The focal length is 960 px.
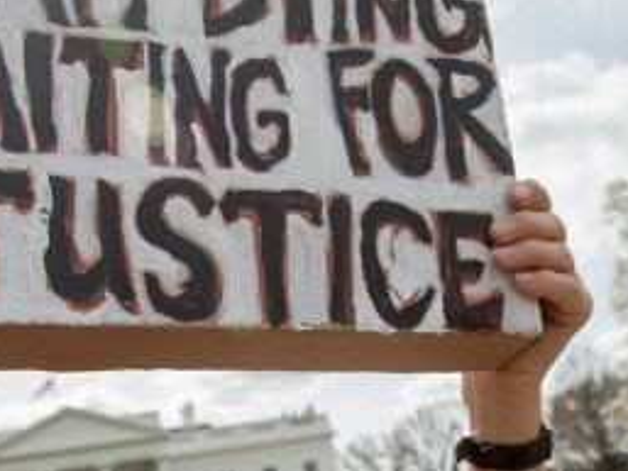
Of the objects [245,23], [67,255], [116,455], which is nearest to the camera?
[67,255]

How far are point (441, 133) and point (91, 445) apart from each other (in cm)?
6000

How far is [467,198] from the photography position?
1706 mm

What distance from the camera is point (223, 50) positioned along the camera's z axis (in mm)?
1683

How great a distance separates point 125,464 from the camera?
198 feet

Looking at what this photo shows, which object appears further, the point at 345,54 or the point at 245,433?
the point at 245,433

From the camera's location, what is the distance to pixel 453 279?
1.63 m

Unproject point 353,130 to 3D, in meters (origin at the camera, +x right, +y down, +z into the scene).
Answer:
(0.07, -0.19, 1.70)

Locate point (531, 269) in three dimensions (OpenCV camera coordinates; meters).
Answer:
(0.37, 0.06, 1.65)

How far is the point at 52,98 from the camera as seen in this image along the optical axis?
5.03 ft

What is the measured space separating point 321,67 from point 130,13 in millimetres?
349

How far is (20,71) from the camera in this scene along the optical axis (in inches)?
60.4

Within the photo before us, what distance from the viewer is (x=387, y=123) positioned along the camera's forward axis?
1.73 m

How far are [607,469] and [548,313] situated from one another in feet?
41.7

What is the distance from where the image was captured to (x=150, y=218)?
4.91 ft

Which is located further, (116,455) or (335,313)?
(116,455)

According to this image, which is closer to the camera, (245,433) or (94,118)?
(94,118)

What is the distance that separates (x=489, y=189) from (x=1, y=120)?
0.84 m

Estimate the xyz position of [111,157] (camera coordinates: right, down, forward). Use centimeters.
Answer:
(-32, -12, 152)

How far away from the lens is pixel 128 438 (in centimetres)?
6004

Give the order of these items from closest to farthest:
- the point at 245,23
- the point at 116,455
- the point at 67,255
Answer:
the point at 67,255
the point at 245,23
the point at 116,455

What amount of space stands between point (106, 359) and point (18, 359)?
0.14 metres

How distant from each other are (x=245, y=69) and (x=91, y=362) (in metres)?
0.57
